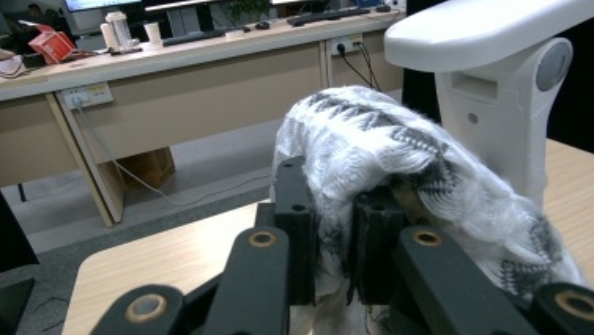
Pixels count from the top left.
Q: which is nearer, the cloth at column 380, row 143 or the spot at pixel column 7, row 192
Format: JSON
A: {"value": "cloth at column 380, row 143"}
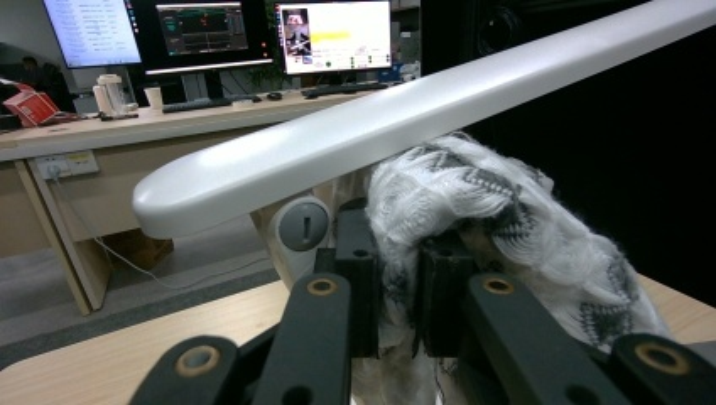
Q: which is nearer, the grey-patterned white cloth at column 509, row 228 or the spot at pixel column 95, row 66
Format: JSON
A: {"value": "grey-patterned white cloth at column 509, row 228"}
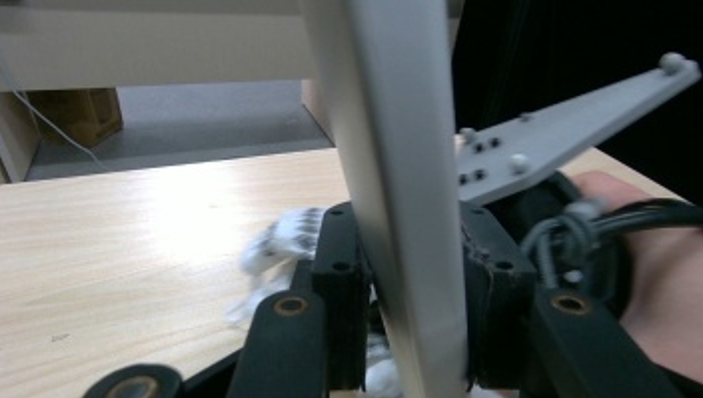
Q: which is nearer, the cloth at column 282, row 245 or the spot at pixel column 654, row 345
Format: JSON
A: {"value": "spot at pixel column 654, row 345"}
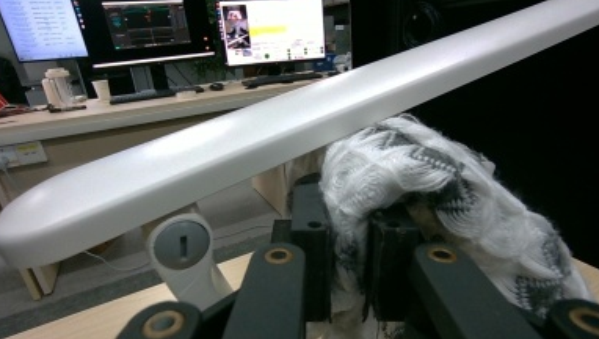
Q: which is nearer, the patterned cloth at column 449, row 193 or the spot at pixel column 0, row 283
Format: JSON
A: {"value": "patterned cloth at column 449, row 193"}
